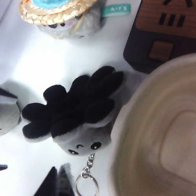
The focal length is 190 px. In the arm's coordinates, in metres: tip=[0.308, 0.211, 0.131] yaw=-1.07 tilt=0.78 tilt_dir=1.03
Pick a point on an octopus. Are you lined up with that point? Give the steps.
Octopus: pixel (77, 107)
Going straight down, the gripper lands at: (101, 148)
Offset right in the picture ≈ -0.015 m
Offset up in the picture ≈ 0.032 m
Picture right, in the arm's axes = (cos(yaw), sin(yaw)) = (cos(-1.07), sin(-1.07)) = (0.480, -0.877)
Picture up, in the arm's axes = (-sin(yaw), cos(yaw)) = (0.877, 0.480)
Move = offset right × picture right + offset up × picture up = -0.015 × (0.480, -0.877) + 0.032 × (0.877, 0.480) = (0.021, 0.029) m
New position = tip + move = (0.308, 0.211) + (0.021, 0.029) = (0.329, 0.240) m
Length of the move = √(0.021² + 0.029²) = 0.036 m
Lined up (within 0.02 m)? 0.036 ≥ 0.02, so no
